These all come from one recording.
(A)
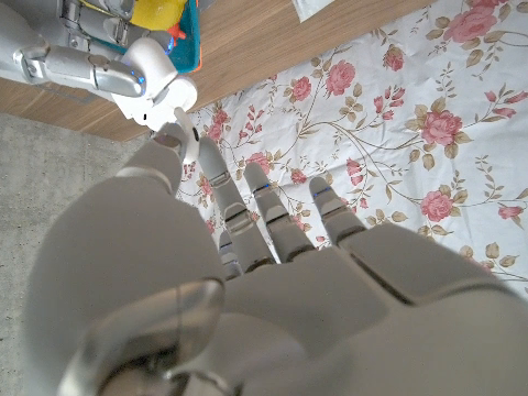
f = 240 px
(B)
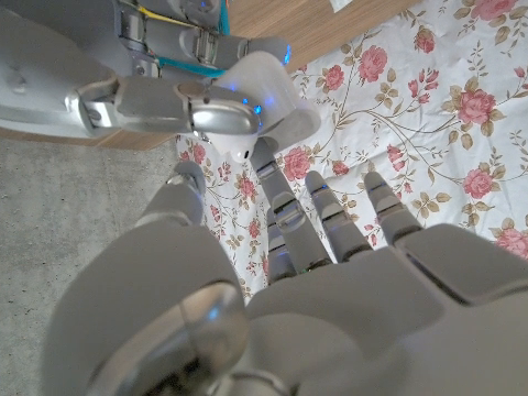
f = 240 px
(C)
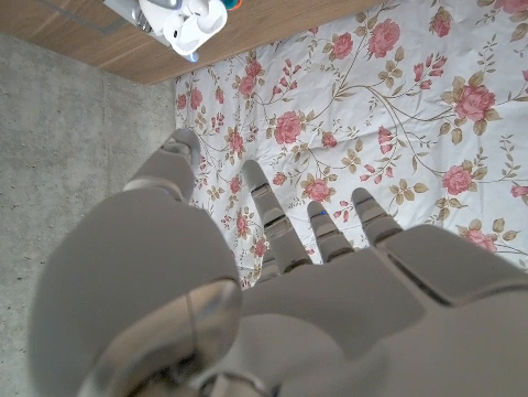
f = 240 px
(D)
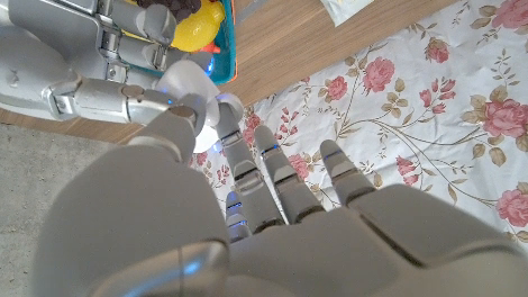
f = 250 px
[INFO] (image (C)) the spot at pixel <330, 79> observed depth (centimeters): 59.5
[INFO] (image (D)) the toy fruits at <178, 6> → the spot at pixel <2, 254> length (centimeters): 75.3
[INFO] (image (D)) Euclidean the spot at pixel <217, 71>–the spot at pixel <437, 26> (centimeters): 42.0
